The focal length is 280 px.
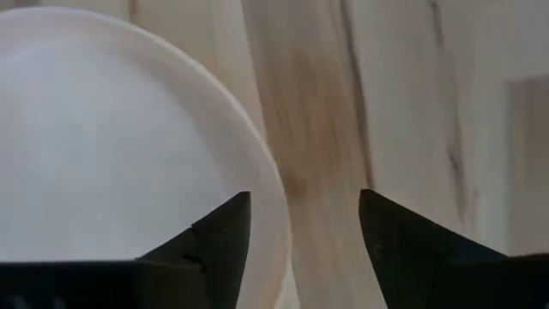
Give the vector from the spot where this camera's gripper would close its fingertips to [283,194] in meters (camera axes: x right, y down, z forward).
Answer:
(-0.009, -0.001, 0.016)

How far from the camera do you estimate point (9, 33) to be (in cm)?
11.3

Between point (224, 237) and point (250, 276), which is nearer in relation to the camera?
point (224, 237)

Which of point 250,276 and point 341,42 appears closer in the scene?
point 341,42

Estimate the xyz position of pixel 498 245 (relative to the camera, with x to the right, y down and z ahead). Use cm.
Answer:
(9.9, 4.0, 12.5)

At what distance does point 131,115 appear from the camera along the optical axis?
12.4 centimetres

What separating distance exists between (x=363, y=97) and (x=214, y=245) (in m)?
0.085

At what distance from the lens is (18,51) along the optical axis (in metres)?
0.117

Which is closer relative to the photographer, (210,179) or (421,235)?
(421,235)

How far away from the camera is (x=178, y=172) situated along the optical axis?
0.128 metres

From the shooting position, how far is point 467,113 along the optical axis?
0.371 ft

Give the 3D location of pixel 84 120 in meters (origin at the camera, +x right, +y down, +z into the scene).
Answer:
(-0.089, -0.016, 0.126)

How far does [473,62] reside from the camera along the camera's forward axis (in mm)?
108

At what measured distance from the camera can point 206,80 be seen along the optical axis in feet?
0.381

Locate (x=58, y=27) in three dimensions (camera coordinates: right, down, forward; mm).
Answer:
(-91, -53, 114)

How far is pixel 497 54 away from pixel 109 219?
0.186 m

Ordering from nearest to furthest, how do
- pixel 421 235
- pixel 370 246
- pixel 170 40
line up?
1. pixel 421 235
2. pixel 370 246
3. pixel 170 40

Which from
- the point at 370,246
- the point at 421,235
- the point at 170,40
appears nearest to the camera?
the point at 421,235

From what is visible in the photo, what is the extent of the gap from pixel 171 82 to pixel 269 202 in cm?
6.7

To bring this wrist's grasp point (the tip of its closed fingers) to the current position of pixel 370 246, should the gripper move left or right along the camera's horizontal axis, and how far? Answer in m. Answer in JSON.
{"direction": "right", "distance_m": 0.020}

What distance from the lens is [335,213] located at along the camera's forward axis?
0.130 m

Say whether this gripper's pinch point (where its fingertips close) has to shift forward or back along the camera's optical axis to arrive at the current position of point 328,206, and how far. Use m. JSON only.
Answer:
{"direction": "forward", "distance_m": 0.021}

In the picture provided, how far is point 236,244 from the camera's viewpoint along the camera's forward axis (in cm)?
8.0

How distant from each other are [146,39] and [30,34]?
0.049 m

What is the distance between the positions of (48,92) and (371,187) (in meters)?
0.151

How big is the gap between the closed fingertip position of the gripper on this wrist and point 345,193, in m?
0.027
